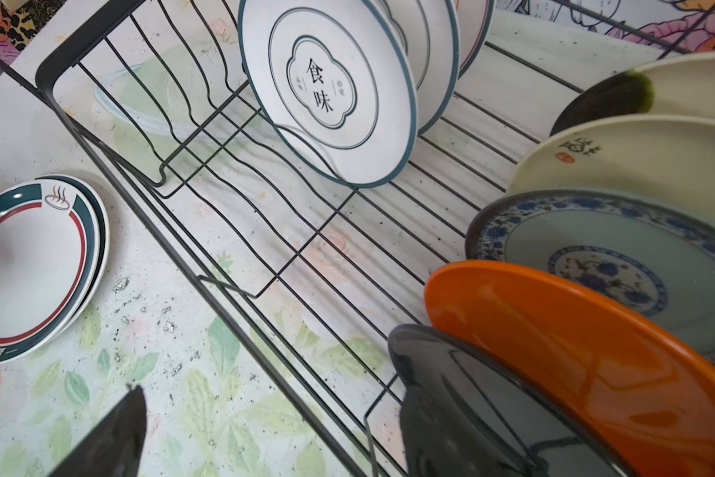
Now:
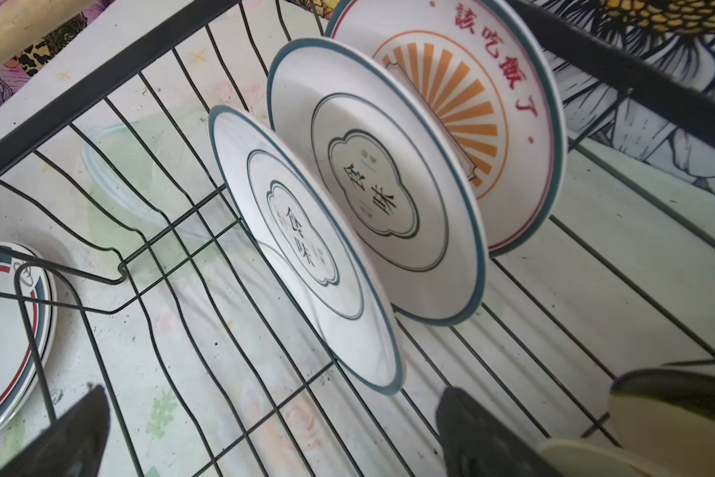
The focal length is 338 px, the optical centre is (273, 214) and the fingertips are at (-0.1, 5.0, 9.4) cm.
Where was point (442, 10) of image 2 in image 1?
out of view
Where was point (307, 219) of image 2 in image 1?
[329, 57]
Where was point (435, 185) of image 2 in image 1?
[419, 7]
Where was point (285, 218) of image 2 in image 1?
[304, 77]
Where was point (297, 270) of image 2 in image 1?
[312, 134]
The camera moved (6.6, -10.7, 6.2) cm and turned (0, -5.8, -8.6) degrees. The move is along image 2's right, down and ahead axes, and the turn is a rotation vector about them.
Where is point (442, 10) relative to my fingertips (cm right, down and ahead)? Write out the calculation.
Same point in image 1: out of view, so can't triangulate
Estimated depth ≈ 16.8 cm
Right of the camera ≈ 8.4 cm
Down from the camera ≈ -9.6 cm
Offset = (right, down, depth) - fingertips = (8.4, -9.6, 16.8) - (-0.1, 5.0, 9.4) = (8.5, -14.6, 7.4) cm
Would the fingertips close on that exact spot? no
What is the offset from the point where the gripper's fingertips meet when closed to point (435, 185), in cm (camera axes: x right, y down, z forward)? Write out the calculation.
Same point in image 1: (419, 7)
Lens distortion: small, but non-square pixels can throw off triangulation
Estimated depth ≈ 15.7 cm
Right of the camera = (x - centre x) * depth / focal length = (435 - 273) * 15.7 / 338 = 7.5 cm
Down from the camera = (y - centre y) * depth / focal length = (185 - 214) * 15.7 / 338 = -1.3 cm
Offset = (right, down, depth) - fingertips = (7.5, -1.3, 15.7) - (-0.1, 5.0, 9.4) = (7.6, -6.3, 6.3) cm
Would the fingertips close on that exact spot? no
